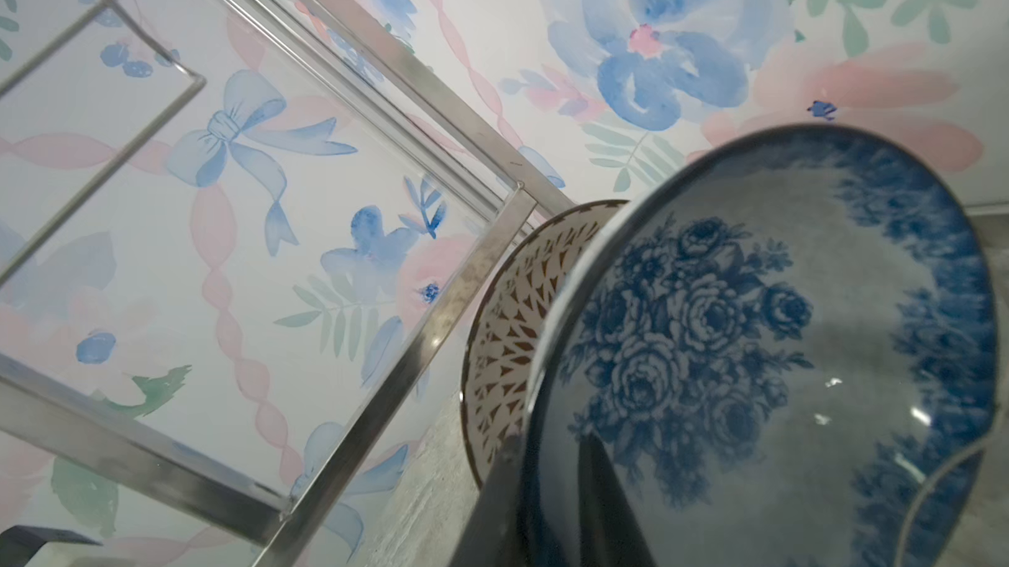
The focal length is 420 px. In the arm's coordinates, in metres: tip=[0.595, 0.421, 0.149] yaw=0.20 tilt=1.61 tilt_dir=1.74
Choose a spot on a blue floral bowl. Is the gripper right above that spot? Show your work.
Blue floral bowl: at (765, 369)
Going straight down, the gripper lands at: (624, 506)
Error right in the picture ~ 0.040 m
Error up in the picture ~ 0.029 m
Picture right, in the arm's axes = (cos(yaw), sin(yaw)) = (cos(0.20), sin(0.20)) = (0.980, 0.199)
Picture up, in the arm's axes = (-sin(yaw), cos(yaw)) = (-0.199, 0.980)
Move = error right * picture right + error up * picture up = 0.040 * (0.980, 0.199) + 0.029 * (-0.199, 0.980) = (0.033, 0.036) m
Goal = tip + move = (0.595, 0.421) + (0.033, 0.036) = (0.628, 0.457) m
Distance to move = sqrt(0.033**2 + 0.036**2) = 0.049 m
Lined up (within 0.02 m)? 0.049 >= 0.02, so no
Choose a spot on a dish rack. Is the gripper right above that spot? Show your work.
Dish rack: at (222, 489)
Going straight down, the gripper lands at: (624, 506)
Error right in the picture ~ -0.122 m
Error up in the picture ~ 0.031 m
Picture right, in the arm's axes = (cos(yaw), sin(yaw)) = (cos(0.20), sin(0.20)) = (0.980, 0.199)
Picture up, in the arm's axes = (-sin(yaw), cos(yaw)) = (-0.199, 0.980)
Move = error right * picture right + error up * picture up = -0.122 * (0.980, 0.199) + 0.031 * (-0.199, 0.980) = (-0.126, 0.006) m
Goal = tip + move = (0.595, 0.421) + (-0.126, 0.006) = (0.469, 0.427) m
Distance to move = sqrt((-0.126)**2 + 0.006**2) = 0.126 m
Lined up (within 0.02 m)? 0.126 >= 0.02, so no
